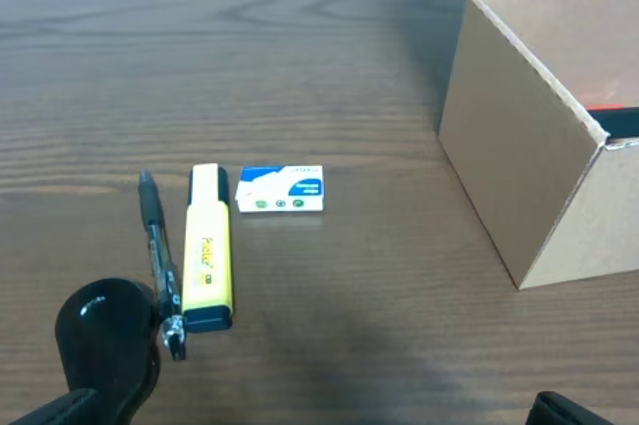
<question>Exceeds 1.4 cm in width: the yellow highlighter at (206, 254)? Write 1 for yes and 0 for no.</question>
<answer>1</answer>
